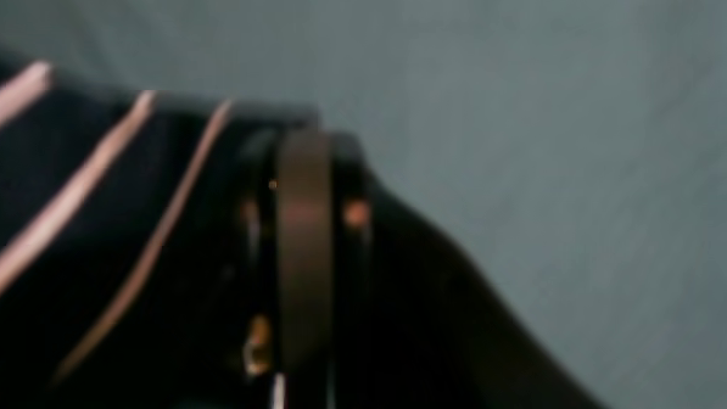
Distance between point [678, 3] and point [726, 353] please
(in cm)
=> Approx. 9.6 cm
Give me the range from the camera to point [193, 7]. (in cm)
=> Approx. 18.0 cm
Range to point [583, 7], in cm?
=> Approx. 18.9 cm
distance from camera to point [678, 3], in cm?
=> Approx. 19.1 cm
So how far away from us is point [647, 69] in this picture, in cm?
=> Approx. 18.9 cm
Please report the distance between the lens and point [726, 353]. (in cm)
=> Approx. 18.2 cm
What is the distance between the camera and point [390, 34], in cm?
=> Approx. 18.4 cm
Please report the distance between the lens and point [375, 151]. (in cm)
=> Approx. 18.0 cm
